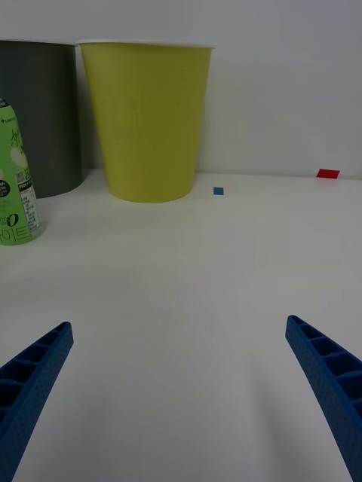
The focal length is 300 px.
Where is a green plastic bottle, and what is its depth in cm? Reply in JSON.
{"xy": [15, 184], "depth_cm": 34.4}
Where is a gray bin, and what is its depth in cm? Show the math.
Position in the image: (39, 114)
Edge pixels: (33, 42), (57, 195)
Size in the image = sqrt((57 - 33)**2 + (195 - 42)**2) = 155 px
True size ~ 22.6 cm
Depth = focal length * true size / size in the image = 300 * 22.6 / 155 = 43.7 cm
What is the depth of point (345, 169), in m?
0.631
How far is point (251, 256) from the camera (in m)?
0.371
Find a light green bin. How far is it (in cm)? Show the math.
Position in the image: (147, 117)
Edge pixels: (140, 202), (145, 43)
Size in the image = sqrt((145 - 140)**2 + (202 - 43)**2) = 159 px
True size ~ 22.6 cm
Depth = focal length * true size / size in the image = 300 * 22.6 / 159 = 42.6 cm
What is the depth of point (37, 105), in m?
0.434
